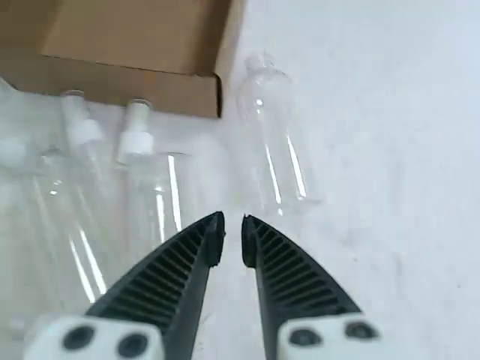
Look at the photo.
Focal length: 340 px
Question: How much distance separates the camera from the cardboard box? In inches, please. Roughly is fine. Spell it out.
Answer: Eleven inches.

